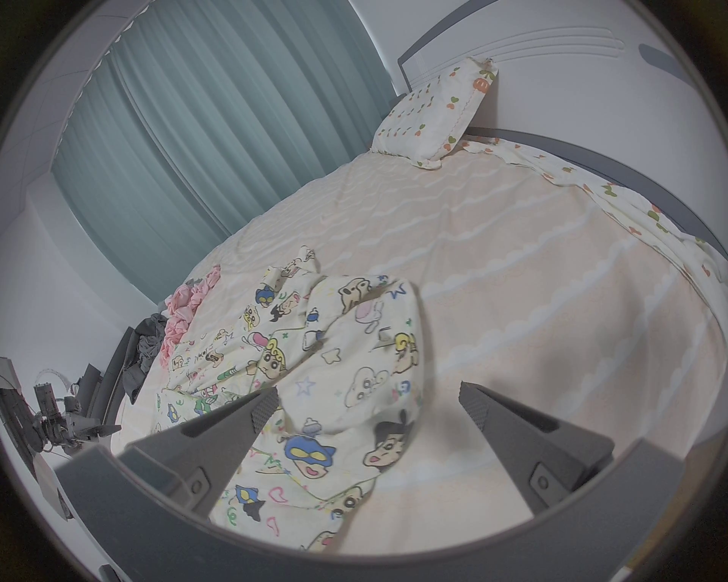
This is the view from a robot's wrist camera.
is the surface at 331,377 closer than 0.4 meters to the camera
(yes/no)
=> Yes.
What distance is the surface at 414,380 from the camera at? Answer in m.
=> About 0.132 meters.
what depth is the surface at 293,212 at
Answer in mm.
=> Around 745 millimeters.
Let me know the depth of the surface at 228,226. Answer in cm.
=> Its depth is about 139.6 centimeters.
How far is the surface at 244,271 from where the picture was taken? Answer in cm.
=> Close to 49.9 centimeters.
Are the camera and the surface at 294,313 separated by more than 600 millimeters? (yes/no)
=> No.
